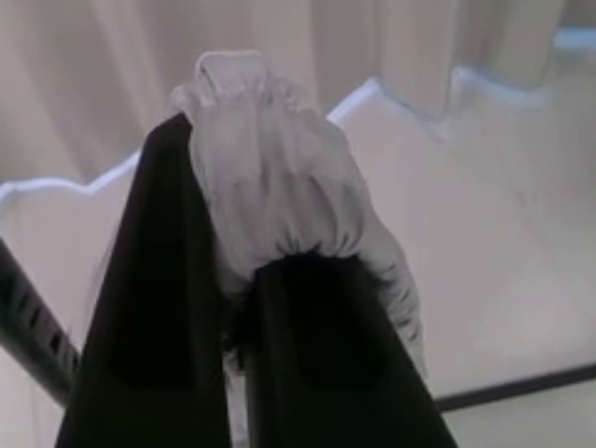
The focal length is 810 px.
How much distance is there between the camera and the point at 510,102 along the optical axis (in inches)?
55.48

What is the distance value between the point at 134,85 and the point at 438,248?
0.527m

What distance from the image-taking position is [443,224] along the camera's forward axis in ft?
4.305

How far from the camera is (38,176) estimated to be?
1340mm

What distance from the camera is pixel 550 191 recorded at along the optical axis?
133.5cm

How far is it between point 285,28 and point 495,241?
453 millimetres

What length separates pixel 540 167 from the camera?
1356 mm

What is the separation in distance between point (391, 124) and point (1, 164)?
66.6 cm

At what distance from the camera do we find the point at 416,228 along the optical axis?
4.282 feet

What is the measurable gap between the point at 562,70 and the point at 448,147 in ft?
0.812

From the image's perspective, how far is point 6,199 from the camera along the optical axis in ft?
4.388

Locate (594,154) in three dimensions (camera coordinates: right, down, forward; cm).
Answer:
(45.8, -11.3, 136.3)

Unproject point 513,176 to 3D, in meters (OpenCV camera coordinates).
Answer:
(0.331, -0.077, 1.347)

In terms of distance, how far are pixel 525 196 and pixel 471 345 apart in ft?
0.866

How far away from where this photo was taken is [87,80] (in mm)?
1174

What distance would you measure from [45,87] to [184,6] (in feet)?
0.802

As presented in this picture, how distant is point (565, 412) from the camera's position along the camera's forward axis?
1170 mm

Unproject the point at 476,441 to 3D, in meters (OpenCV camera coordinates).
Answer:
(0.228, 0.286, 1.149)
